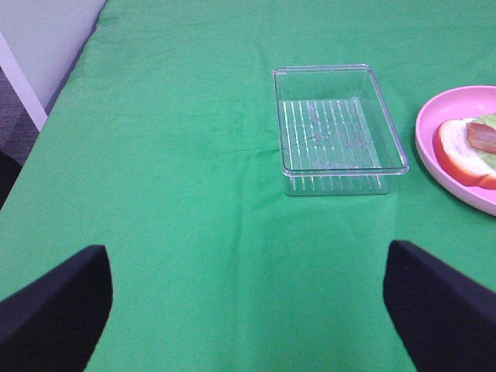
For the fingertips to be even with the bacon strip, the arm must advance 13.2 inches.
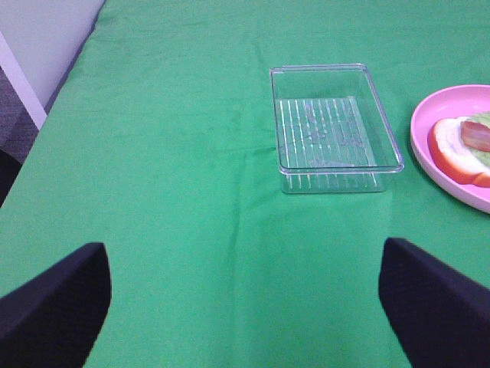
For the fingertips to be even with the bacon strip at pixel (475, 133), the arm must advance 13.2 inches.
